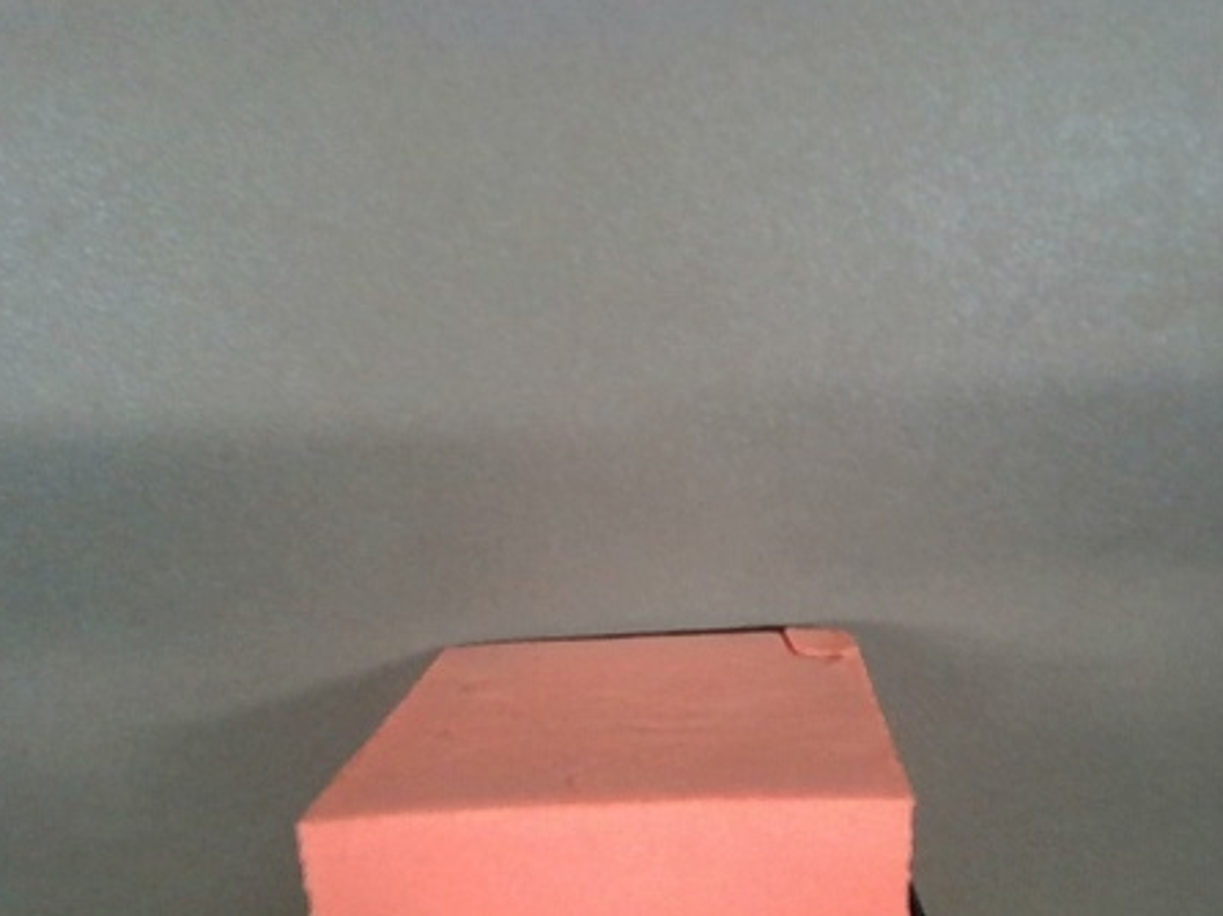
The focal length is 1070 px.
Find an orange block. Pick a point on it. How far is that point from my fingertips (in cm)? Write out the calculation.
Where the fingertips would meet: pixel (649, 915), depth ≈ 16.4 cm
Orange block: pixel (607, 870), depth ≈ 10.5 cm
Ahead = object depth - fingertip depth = 10.5 - 16.4 = -5.9 cm
Right of the fingertips ≈ 0.0 cm
Down from the fingertips ≈ -2.7 cm
Total distance = √(ahead² + right² + down²) = √((-5.9)² + 0.0² + (-2.7)²) = 6.5 cm
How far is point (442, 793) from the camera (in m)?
0.11
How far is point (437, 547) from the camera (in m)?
0.16
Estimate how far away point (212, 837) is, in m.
0.16
